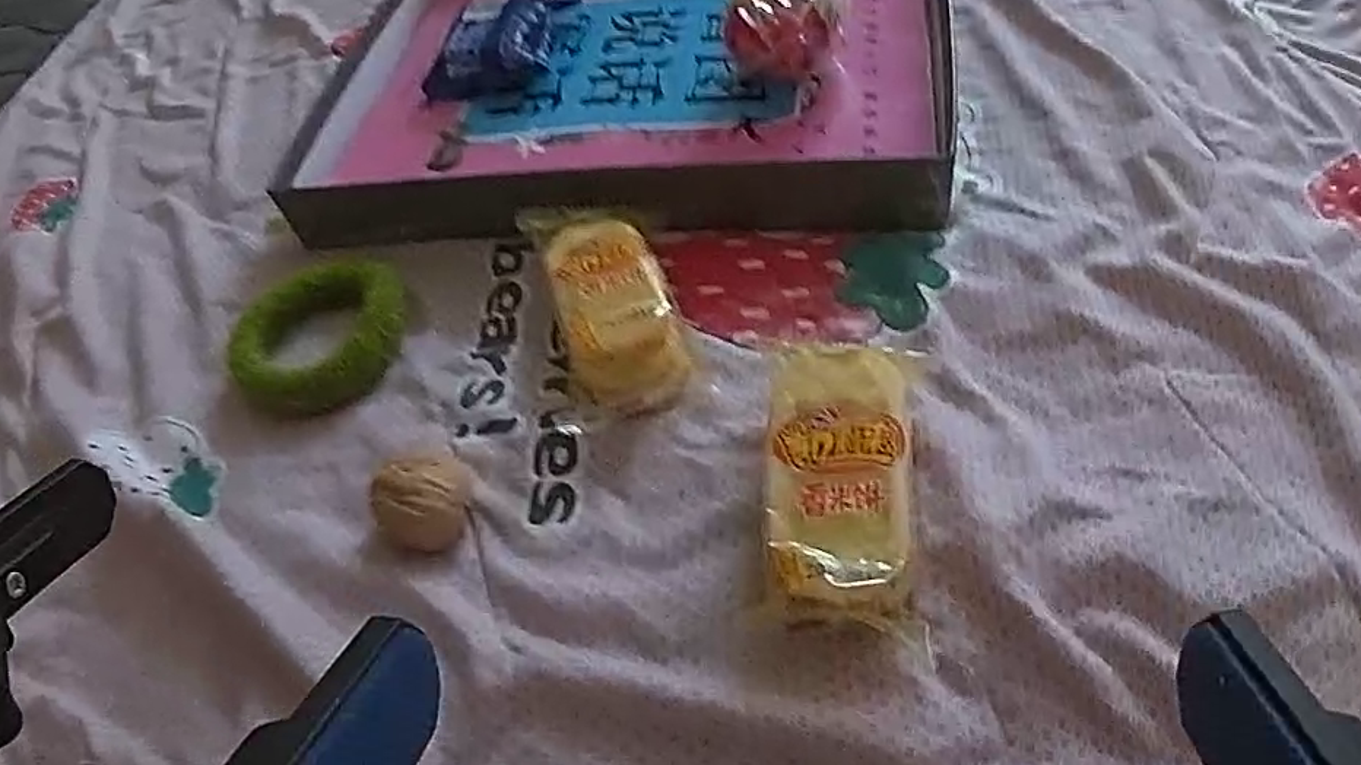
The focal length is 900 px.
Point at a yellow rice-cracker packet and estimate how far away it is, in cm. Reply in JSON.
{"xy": [841, 400], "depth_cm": 25.5}
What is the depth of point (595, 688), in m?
0.232
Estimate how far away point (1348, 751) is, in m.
0.075
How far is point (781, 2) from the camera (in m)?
0.361
